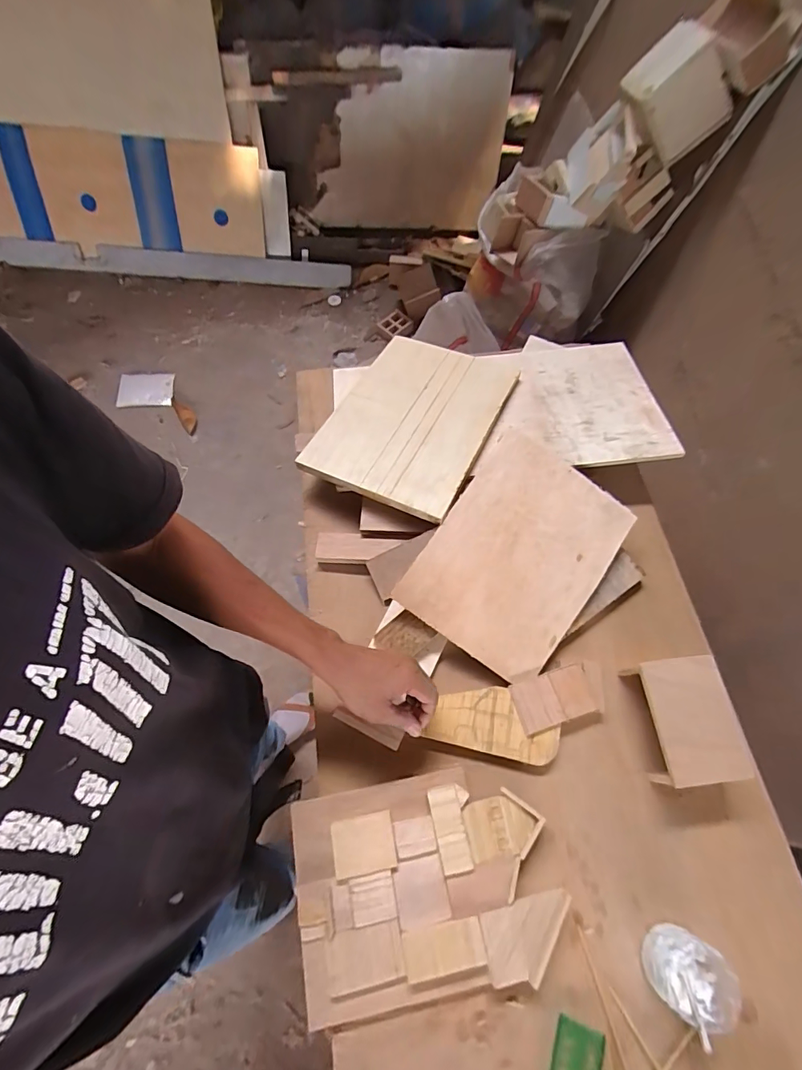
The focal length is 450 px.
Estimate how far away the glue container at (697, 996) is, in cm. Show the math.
Endpoints: (649, 929), (734, 1029)
Actual size ≈ 13.1 cm
Apparent size = √((734 − 649)² + (1029 − 929)²) = 131 px
Distance = focal length × actual size / apparent size = 450 × 13.1 / 131 = 45.0 cm
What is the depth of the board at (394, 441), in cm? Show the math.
Endpoints: (444, 348), (368, 498)
Actual size ≈ 26.0 cm
Apparent size = √((444 − 368)² + (498 − 348)²) = 168 px
Distance = focal length × actual size / apparent size = 450 × 26.0 / 168 = 69.6 cm
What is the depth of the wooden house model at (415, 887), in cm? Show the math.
Endpoints: (301, 949), (570, 896)
Actual size ≈ 29.2 cm
Apparent size = √((570 − 301)² + (949 − 896)²) = 274 px
Distance = focal length × actual size / apparent size = 450 × 29.2 / 274 = 48.0 cm
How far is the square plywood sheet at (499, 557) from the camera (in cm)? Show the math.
Endpoints: (578, 471), (456, 646)
Actual size ≈ 28.4 cm
Apparent size = √((578 − 456)² + (646 − 471)²) = 213 px
Distance = focal length × actual size / apparent size = 450 × 28.4 / 213 = 60.0 cm
